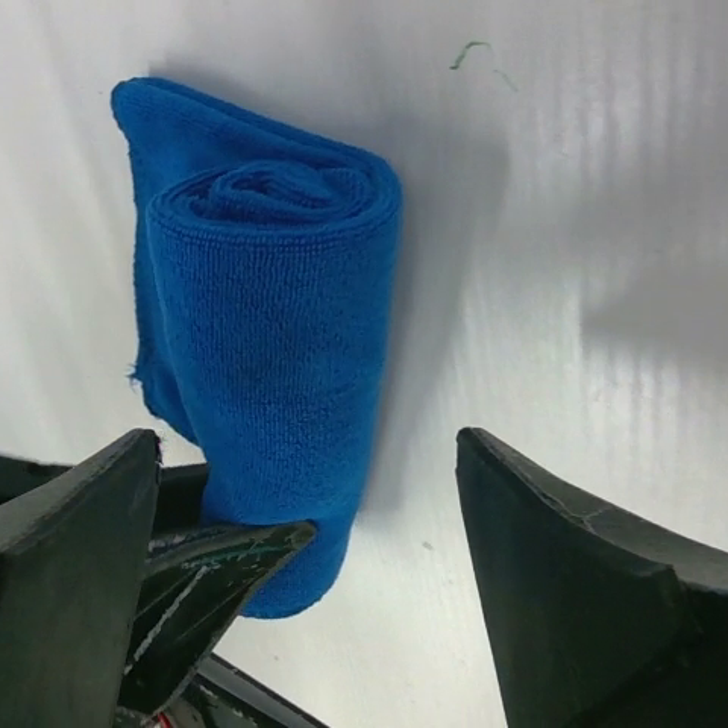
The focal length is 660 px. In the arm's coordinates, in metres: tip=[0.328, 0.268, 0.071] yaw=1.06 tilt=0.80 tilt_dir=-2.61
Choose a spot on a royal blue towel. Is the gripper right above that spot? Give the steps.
Royal blue towel: pixel (269, 203)
Where the gripper would land: (450, 344)
Gap right in the picture ≈ -0.033 m
Gap up in the picture ≈ 0.043 m
Picture right, in the arm's axes = (cos(yaw), sin(yaw)) = (cos(1.06), sin(1.06)) = (0.489, 0.872)
Picture up, in the arm's axes = (-sin(yaw), cos(yaw)) = (-0.872, 0.489)
Move = gap right × picture right + gap up × picture up = -0.033 × (0.489, 0.872) + 0.043 × (-0.872, 0.489) = (-0.054, -0.008) m
New position = tip + move = (0.328, 0.268) + (-0.054, -0.008) = (0.274, 0.260) m
Distance to move = √((-0.054)² + (-0.008)²) = 0.055 m
Lined up (within 0.02 m)? 0.055 ≥ 0.02, so no
